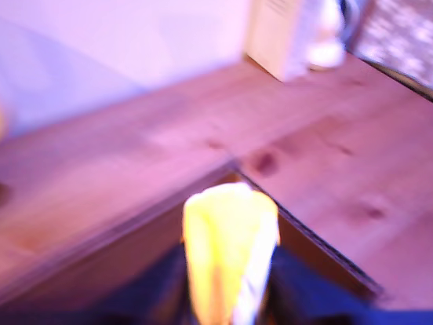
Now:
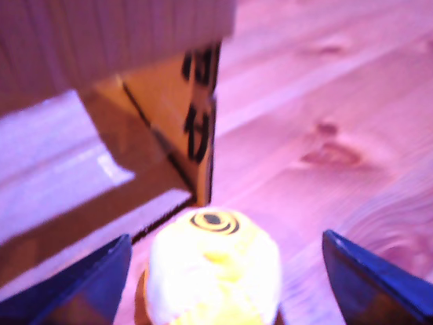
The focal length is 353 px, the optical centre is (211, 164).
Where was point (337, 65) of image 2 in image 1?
[379, 231]
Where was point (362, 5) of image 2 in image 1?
[395, 158]
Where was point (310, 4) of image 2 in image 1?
[352, 157]
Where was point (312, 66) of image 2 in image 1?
[360, 232]
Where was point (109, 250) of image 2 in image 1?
on the gripper
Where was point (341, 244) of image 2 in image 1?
on the gripper
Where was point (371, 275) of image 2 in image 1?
on the gripper
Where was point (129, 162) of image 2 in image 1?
out of view
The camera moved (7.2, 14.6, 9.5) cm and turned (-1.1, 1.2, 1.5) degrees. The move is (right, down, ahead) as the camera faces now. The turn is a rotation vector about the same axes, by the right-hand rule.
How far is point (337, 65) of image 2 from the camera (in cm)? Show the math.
In image 1: (379, 231)
Lens distortion: small
With the camera's turn undone = (379, 231) rotated by (1.1, -1.2, -1.5) degrees = (371, 219)
Parallax in y = 219 - 65 = 154 px
Pixels from centre = 219 - 164 = 55 px
Depth = (focal length · move down - pixels from centre · move ahead) / parallax = (353 · 14.6 - 55 · 9.5) / 154 = (5153.8 - 522.5) / 154 = 4631.3 / 154 = 30.1 cm
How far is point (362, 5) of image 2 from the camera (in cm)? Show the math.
In image 1: (395, 158)
Lens distortion: small
With the camera's turn undone = (395, 158) rotated by (1.1, -1.2, -1.5) degrees = (386, 147)
Parallax in y = 147 - 5 = 142 px
Pixels from centre = 147 - 164 = -17 px
Depth = (focal length · move down - pixels from centre · move ahead) / parallax = (353 · 14.6 - (-17) · 9.5) / 142 = (5153.8 - (-161.5)) / 142 = 5315.3 / 142 = 37.4 cm
